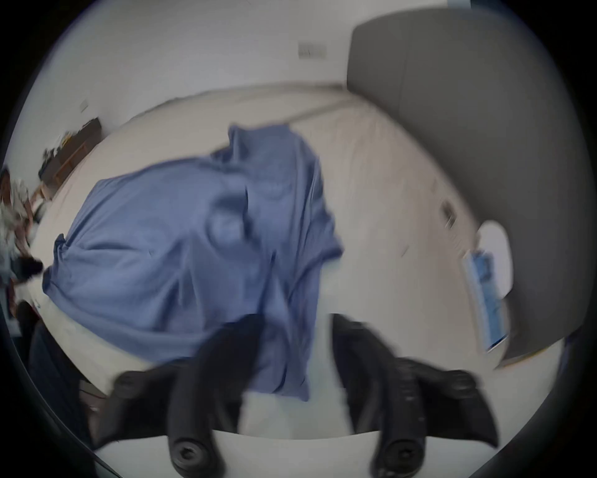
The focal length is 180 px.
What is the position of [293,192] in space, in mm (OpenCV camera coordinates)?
(-8, -66, 243)

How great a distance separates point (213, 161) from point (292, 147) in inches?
6.01

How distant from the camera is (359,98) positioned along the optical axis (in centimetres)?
69.2

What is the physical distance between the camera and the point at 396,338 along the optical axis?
156mm

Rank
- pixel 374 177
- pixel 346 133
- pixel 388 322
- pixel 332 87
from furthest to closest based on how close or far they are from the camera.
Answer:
pixel 332 87 → pixel 346 133 → pixel 374 177 → pixel 388 322

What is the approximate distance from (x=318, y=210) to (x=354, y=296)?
4.66 inches

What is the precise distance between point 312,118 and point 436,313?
530 millimetres

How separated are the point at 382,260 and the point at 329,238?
0.245ft

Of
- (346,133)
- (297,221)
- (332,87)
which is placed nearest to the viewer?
(297,221)

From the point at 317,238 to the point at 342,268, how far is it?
0.153 feet

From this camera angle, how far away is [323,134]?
1.220 feet

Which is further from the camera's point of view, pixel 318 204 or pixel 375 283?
pixel 318 204

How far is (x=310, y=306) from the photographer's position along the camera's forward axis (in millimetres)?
173

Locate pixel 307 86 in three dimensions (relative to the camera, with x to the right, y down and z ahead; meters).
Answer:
(0.049, -0.878, 0.770)

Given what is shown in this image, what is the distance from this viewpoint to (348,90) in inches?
32.11

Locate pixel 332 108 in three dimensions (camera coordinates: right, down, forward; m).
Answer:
(0.118, -0.460, 0.506)

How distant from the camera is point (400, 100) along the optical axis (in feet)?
1.392

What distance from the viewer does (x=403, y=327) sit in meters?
0.163

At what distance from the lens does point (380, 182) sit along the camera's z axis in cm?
28.4

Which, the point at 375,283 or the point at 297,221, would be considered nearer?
the point at 375,283

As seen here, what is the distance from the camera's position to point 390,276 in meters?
0.195

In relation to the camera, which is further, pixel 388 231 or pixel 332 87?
pixel 332 87
